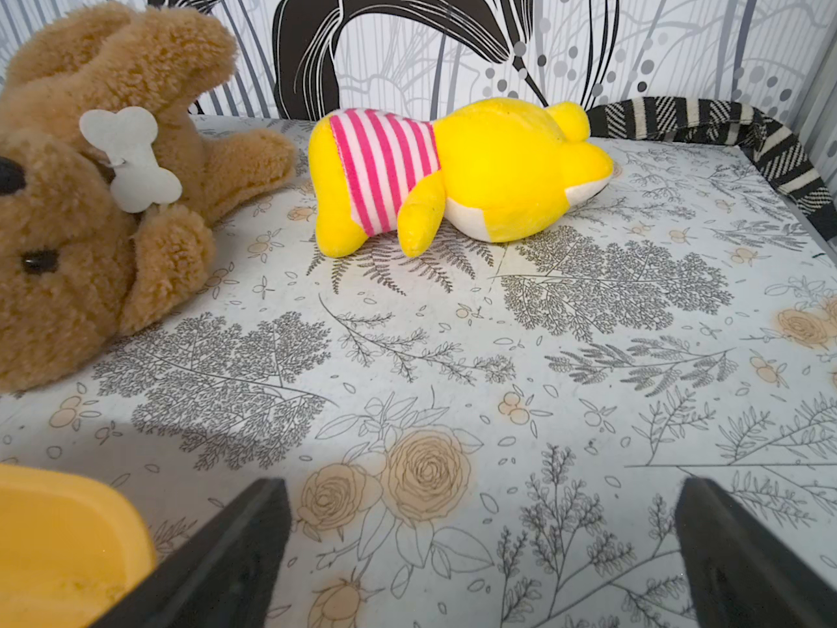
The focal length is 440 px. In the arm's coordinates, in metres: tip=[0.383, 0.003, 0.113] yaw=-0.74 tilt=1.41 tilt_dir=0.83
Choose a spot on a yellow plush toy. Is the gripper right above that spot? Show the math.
Yellow plush toy: pixel (472, 173)
Where the gripper would land: below the image
Gap right in the image ≈ -0.008 m
Gap up in the image ≈ 0.201 m
Image right, in the arm's axes = (cos(yaw), sin(yaw)) = (cos(-0.74), sin(-0.74)) = (0.738, -0.674)
Image up, in the arm's axes = (-sin(yaw), cos(yaw)) = (0.674, 0.738)
Move = gap right × image right + gap up × image up = -0.008 × (0.738, -0.674) + 0.201 × (0.674, 0.738) = (0.130, 0.154) m
Goal = tip + move = (0.383, 0.003) + (0.130, 0.154) = (0.513, 0.157) m
Length of the move = √(0.130² + 0.154²) = 0.202 m
Lined up (within 0.02 m)? 0.202 ≥ 0.02, so no
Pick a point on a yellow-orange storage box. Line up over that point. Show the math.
Yellow-orange storage box: pixel (0, 530)
Where the gripper would land: below the image
Gap right in the image ≈ -0.154 m
Gap up in the image ≈ 0.015 m
Image right, in the arm's axes = (cos(yaw), sin(yaw)) = (cos(-0.74), sin(-0.74)) = (0.738, -0.674)
Image up, in the arm's axes = (-sin(yaw), cos(yaw)) = (0.674, 0.738)
Move = gap right × image right + gap up × image up = -0.154 × (0.738, -0.674) + 0.015 × (0.674, 0.738) = (-0.104, 0.115) m
Goal = tip + move = (0.383, 0.003) + (-0.104, 0.115) = (0.279, 0.118) m
Length of the move = √((-0.104)² + 0.115²) = 0.155 m
Already lined up (within 0.02 m)? 0.155 ≥ 0.02, so no
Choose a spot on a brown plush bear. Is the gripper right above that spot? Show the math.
Brown plush bear: pixel (0, 240)
Where the gripper would land: below the image
Gap right in the image ≈ -0.202 m
Gap up in the image ≈ 0.100 m
Image right, in the arm's axes = (cos(yaw), sin(yaw)) = (cos(-0.74), sin(-0.74)) = (0.738, -0.674)
Image up, in the arm's axes = (-sin(yaw), cos(yaw)) = (0.674, 0.738)
Move = gap right × image right + gap up × image up = -0.202 × (0.738, -0.674) + 0.100 × (0.674, 0.738) = (-0.082, 0.210) m
Goal = tip + move = (0.383, 0.003) + (-0.082, 0.210) = (0.301, 0.213) m
Length of the move = √((-0.082)² + 0.210²) = 0.225 m
Lined up (within 0.02 m)? 0.225 ≥ 0.02, so no
